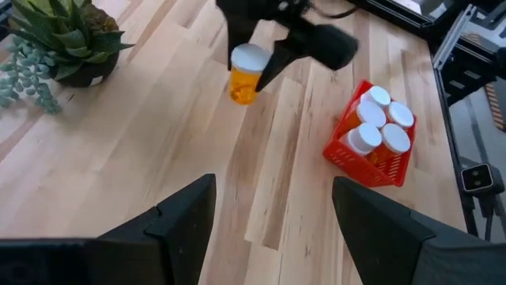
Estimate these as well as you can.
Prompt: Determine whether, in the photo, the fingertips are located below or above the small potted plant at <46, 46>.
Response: below

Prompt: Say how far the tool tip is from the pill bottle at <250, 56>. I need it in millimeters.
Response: 220mm

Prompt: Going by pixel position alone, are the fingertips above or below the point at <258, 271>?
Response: above

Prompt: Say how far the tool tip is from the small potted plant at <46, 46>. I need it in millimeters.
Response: 284mm

